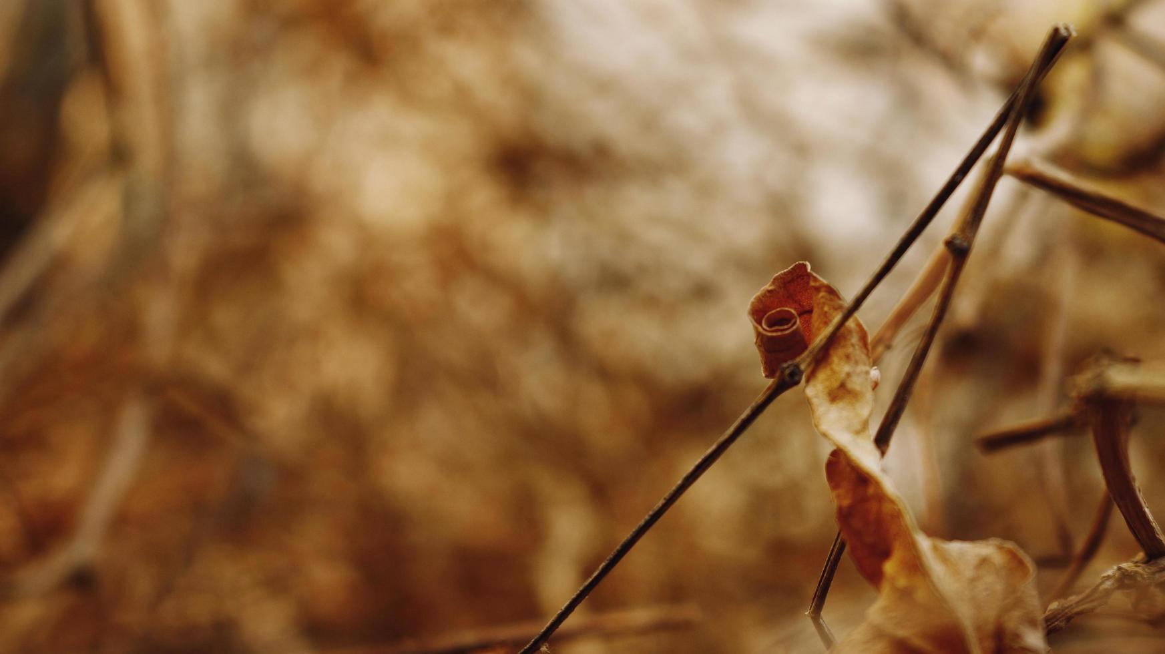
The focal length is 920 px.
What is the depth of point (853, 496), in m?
0.112
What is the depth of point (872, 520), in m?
0.111
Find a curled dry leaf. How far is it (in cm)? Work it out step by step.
Location: (883, 522)
Edge pixels: (775, 281), (974, 650)
Span in pixels = √((974 − 775)² + (650 − 281)²) = 419 px
Physical span ≈ 5.0 cm
Distance = focal length × physical span / span in pixels = 920 × 5.0 / 419 = 11.0 cm
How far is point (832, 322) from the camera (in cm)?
11.8
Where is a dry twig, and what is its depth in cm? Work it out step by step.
Location: (946, 291)
Edge pixels: (816, 626), (1058, 26)
Span in pixels = √((1058 − 816)² + (626 − 26)²) = 647 px
Physical span ≈ 8.3 cm
Distance = focal length × physical span / span in pixels = 920 × 8.3 / 647 = 11.8 cm
